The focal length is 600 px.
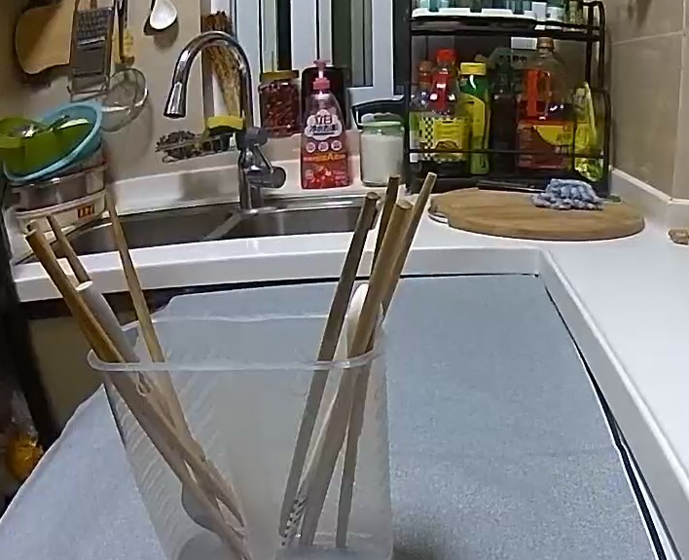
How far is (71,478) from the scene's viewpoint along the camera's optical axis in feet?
1.448

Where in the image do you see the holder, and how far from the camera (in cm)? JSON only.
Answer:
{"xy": [256, 488], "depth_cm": 29.8}

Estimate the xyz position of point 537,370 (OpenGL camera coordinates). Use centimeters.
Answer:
(17.8, -8.1, -52.7)

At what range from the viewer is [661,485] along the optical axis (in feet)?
1.039

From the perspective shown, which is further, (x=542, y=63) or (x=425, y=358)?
(x=542, y=63)

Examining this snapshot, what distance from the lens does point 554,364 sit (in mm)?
536

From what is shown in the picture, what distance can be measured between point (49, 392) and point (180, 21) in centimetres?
86.2

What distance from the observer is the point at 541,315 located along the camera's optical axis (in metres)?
0.643

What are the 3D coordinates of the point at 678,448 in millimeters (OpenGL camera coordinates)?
(208, -100, -319)

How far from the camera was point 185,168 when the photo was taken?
1.382 metres

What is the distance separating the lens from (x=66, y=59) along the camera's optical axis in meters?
1.309

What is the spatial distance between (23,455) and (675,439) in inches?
38.94

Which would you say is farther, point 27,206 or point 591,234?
point 27,206

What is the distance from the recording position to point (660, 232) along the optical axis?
835 millimetres

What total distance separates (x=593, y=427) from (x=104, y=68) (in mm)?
1351

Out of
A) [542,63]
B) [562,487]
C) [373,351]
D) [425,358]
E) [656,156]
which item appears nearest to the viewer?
[373,351]

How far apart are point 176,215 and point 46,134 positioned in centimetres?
35.2

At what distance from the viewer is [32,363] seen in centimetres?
90.0
